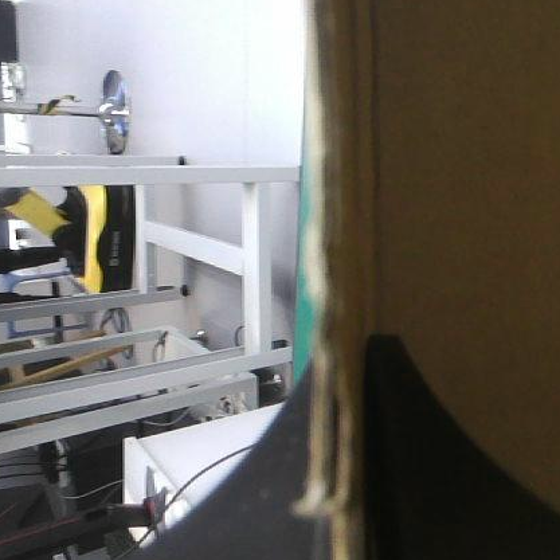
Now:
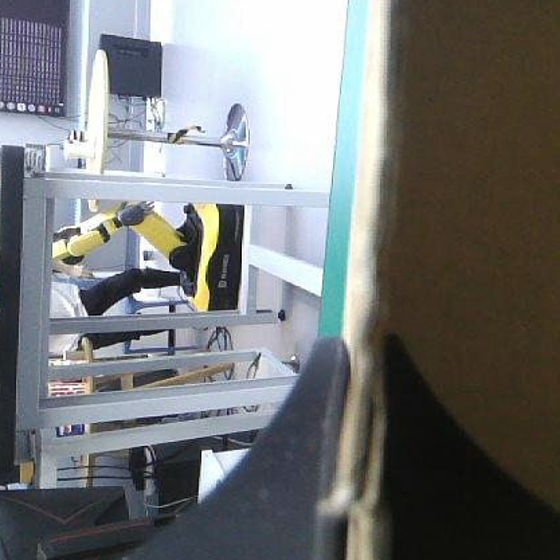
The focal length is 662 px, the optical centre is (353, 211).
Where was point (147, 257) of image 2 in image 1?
[20, 235]
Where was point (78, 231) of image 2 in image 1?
out of view
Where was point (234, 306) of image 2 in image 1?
[129, 284]
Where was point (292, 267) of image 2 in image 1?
[193, 242]
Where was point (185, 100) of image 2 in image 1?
[49, 64]
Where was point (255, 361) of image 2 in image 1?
[161, 341]
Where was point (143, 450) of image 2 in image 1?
[54, 444]
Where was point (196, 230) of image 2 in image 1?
[80, 208]
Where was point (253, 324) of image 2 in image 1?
[153, 302]
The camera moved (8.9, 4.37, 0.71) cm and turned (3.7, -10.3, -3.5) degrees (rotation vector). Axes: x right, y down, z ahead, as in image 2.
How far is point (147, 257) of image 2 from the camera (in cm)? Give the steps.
Match in image 1: (20, 235)
Lens distortion: small
With the camera's turn undone = (20, 235) rotated by (-3.7, 10.3, 3.5) degrees = (155, 259)
Parallax in x = 155 − 147 = 8 px, too small to triangulate
Estimated depth ≈ 450.2 cm
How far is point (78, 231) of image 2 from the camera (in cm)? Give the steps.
Match in image 1: out of view, so can't triangulate
Estimated depth ≈ 358.8 cm
